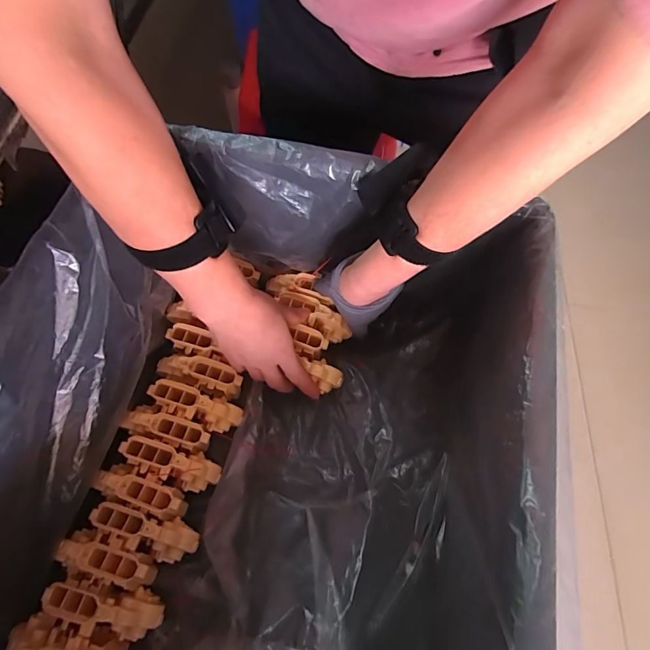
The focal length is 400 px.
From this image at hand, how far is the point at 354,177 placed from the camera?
1.209 feet

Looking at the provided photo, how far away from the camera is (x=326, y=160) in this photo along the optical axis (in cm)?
36.8

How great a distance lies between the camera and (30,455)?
34.7 centimetres

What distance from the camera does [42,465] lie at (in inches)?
14.21

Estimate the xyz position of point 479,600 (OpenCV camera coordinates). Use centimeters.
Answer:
(10.1, 17.9, 26.1)

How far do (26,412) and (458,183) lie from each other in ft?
1.24

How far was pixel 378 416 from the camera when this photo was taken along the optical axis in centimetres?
49.1

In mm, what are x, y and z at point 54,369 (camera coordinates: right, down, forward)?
(-240, 40, 356)

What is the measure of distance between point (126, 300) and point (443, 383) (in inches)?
13.35

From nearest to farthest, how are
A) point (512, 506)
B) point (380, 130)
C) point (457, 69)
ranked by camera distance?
point (512, 506), point (457, 69), point (380, 130)

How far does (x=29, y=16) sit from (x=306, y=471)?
0.43 meters

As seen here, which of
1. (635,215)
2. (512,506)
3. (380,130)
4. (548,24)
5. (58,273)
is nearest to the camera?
(548,24)

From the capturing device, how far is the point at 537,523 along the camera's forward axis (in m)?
0.24

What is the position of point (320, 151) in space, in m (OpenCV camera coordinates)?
(-0.004, -0.159, 0.368)

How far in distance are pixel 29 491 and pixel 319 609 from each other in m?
0.29

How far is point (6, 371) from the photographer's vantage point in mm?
309

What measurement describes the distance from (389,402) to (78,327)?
33.9 cm

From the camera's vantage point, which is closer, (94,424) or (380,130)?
(94,424)

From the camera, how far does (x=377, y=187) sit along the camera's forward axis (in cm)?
34.4

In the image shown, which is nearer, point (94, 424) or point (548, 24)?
point (548, 24)

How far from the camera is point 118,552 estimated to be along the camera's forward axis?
0.38 metres

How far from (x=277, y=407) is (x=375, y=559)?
198 mm

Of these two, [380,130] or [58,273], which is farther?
[380,130]
